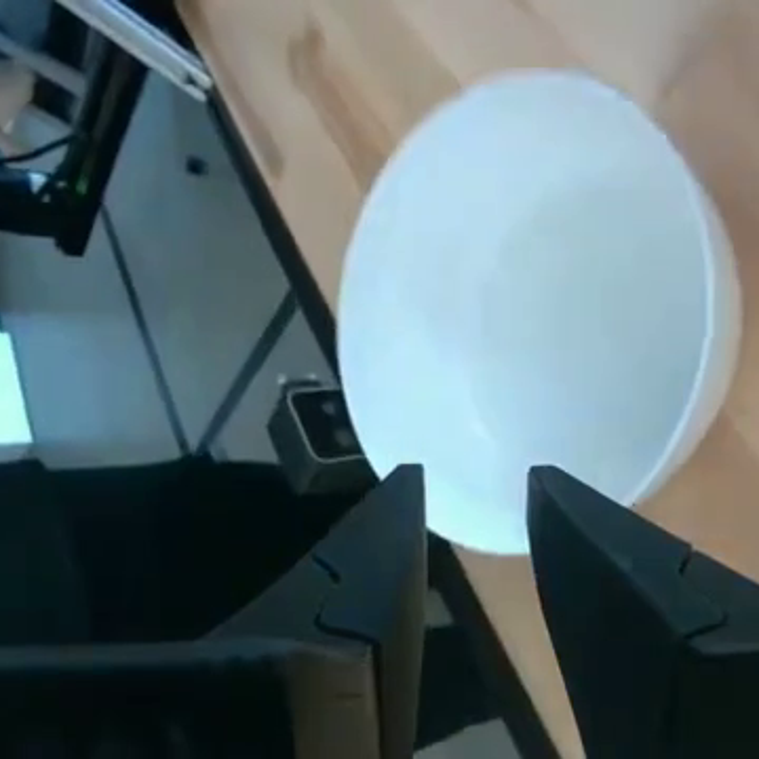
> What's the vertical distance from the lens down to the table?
230 mm
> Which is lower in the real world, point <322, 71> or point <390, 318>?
point <322, 71>
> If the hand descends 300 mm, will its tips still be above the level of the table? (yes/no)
no
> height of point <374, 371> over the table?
49 mm
